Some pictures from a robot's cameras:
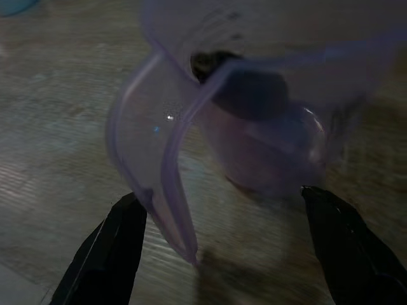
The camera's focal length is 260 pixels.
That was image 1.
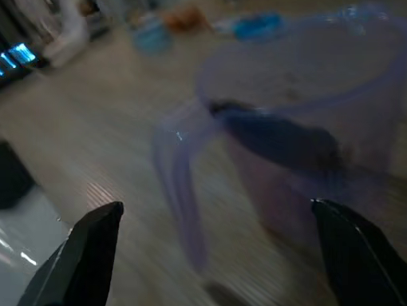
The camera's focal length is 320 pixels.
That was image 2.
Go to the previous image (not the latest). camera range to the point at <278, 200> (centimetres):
14.4
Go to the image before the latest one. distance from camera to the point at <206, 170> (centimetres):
16.4
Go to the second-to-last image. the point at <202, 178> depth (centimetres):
16.1
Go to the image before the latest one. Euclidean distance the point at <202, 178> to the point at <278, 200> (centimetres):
4.7
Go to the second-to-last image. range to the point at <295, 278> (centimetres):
11.9
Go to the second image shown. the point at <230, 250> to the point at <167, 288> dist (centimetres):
4.2
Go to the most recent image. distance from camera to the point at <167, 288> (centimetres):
18.6
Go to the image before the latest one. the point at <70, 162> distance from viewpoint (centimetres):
20.0
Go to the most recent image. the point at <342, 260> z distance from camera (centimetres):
9.0
